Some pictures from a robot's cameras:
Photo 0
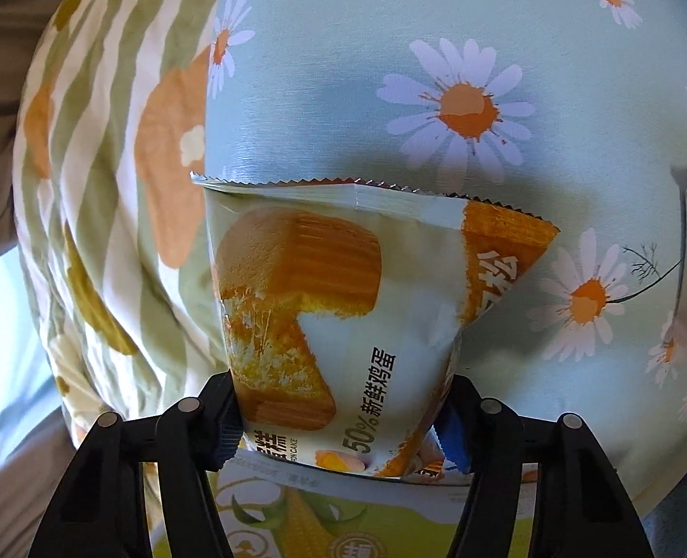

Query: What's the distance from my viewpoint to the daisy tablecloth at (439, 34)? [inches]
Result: 3.0in
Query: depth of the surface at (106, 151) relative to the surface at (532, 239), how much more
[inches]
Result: 10.5in
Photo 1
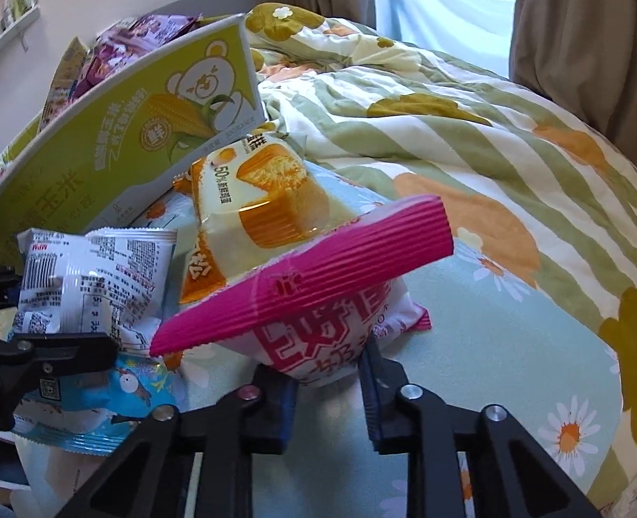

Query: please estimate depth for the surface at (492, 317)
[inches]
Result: 5.4in
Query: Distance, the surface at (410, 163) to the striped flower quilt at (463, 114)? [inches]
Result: 10.3in
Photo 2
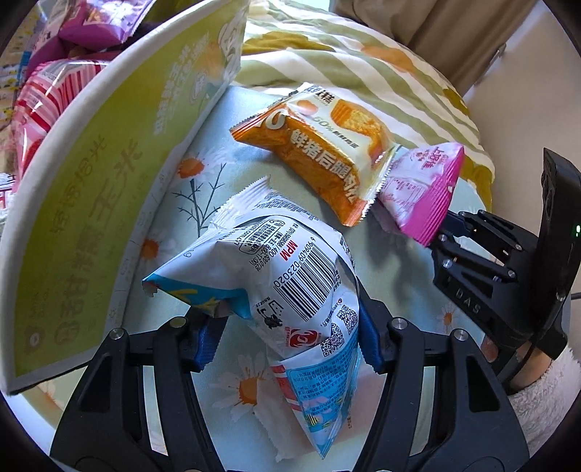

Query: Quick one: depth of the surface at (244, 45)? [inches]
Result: 19.3in
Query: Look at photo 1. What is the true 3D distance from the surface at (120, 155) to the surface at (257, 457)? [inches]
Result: 8.5in
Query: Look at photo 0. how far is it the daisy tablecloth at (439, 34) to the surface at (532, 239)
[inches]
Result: 3.2in
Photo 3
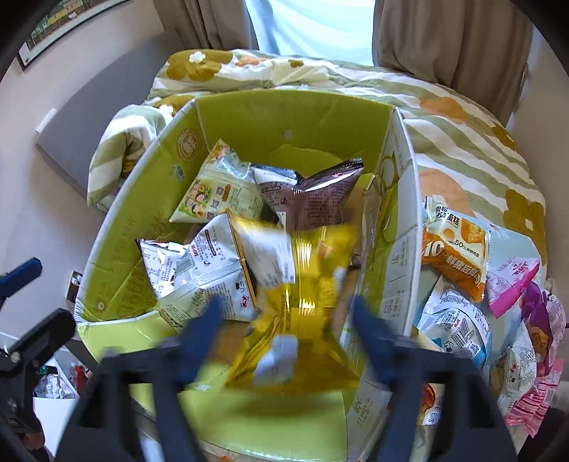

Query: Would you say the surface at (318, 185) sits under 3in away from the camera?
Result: no
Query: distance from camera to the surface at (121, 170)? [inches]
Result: 20.1in
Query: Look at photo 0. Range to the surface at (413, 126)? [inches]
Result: 3.6in
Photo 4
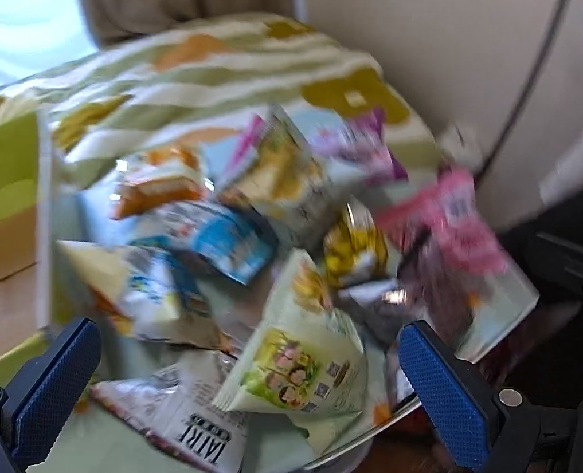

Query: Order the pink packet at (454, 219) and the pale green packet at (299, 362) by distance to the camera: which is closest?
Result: the pale green packet
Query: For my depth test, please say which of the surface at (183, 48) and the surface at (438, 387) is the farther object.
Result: the surface at (183, 48)
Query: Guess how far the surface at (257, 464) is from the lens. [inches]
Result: 9.3in
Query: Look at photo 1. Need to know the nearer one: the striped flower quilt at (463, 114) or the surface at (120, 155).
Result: the surface at (120, 155)
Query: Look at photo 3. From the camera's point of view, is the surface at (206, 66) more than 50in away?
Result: no
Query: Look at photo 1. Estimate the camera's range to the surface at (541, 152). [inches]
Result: 16.1in
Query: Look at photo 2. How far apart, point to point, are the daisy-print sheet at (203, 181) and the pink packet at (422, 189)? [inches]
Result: 6.4in
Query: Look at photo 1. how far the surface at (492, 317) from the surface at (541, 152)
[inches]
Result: 20.1in
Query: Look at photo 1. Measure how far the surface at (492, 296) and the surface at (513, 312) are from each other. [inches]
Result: 0.7in
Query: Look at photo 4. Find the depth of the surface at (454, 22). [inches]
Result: 30.2in
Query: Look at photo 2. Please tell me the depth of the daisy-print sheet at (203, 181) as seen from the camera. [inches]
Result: 6.5in
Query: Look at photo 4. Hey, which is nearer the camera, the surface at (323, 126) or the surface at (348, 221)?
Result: the surface at (348, 221)
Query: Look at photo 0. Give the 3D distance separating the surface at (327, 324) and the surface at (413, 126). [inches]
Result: 2.8in
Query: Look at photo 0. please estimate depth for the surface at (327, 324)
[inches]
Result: 2.8in
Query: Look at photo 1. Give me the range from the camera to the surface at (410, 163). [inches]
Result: 18.4in
